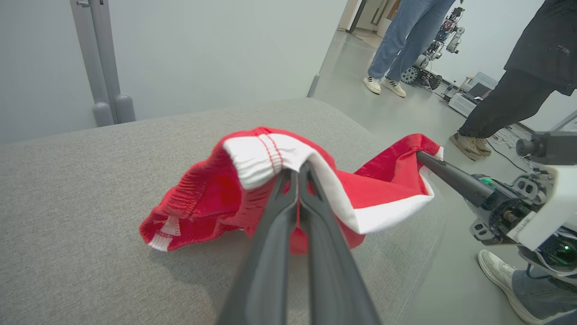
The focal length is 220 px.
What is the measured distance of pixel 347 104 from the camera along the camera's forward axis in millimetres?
1634

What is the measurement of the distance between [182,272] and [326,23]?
1.09 metres

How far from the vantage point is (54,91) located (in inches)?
17.90

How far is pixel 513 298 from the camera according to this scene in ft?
2.37

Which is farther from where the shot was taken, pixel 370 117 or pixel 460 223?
pixel 370 117

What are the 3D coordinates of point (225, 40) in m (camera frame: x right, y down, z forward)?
(-0.197, -0.366, 0.690)

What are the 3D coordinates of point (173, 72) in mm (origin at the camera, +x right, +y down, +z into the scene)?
(-335, -245, 638)

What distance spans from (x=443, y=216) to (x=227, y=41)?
2.516ft

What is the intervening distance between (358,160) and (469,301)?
2.253ft

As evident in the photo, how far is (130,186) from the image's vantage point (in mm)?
267

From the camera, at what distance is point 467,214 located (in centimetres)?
105.8

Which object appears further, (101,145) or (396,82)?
(396,82)

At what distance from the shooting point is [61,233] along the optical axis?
0.675ft

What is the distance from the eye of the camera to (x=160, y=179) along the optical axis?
11.34 inches

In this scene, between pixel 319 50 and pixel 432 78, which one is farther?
pixel 432 78

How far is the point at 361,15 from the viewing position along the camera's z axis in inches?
145.70

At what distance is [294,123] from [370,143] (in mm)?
213
